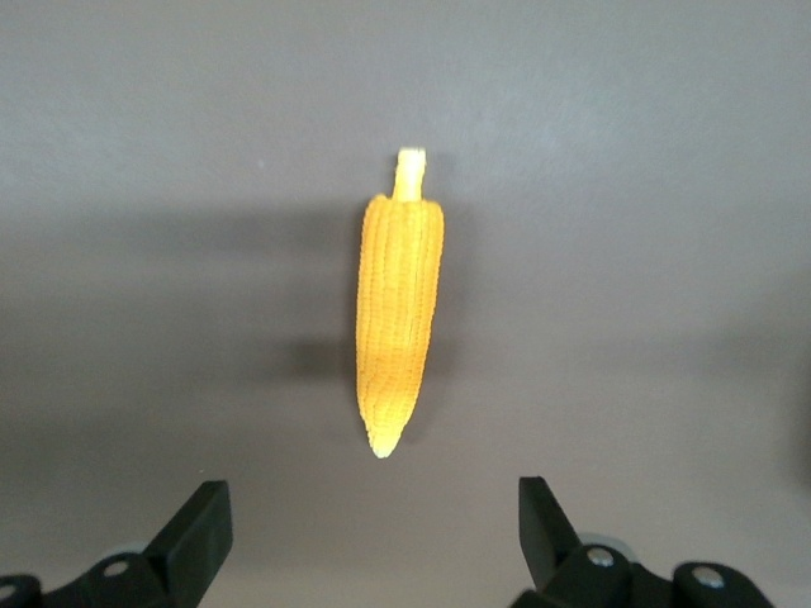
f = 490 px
the corn at (403, 224) distance from fingertips: 16 cm
